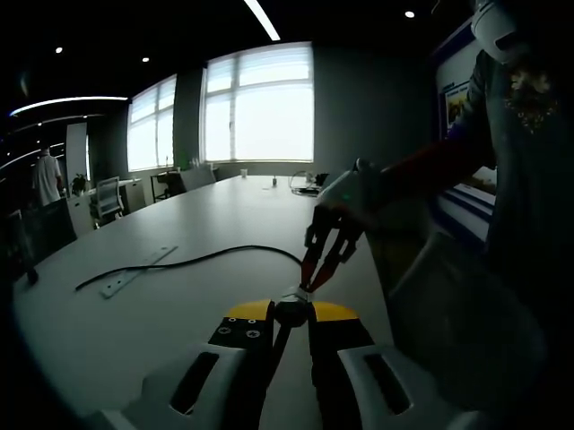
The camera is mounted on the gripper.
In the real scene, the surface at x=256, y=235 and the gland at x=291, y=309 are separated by 0.53 meters, point to point.
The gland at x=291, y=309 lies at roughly 0.11 meters from the camera.
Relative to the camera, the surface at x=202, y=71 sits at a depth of 2.29 meters.
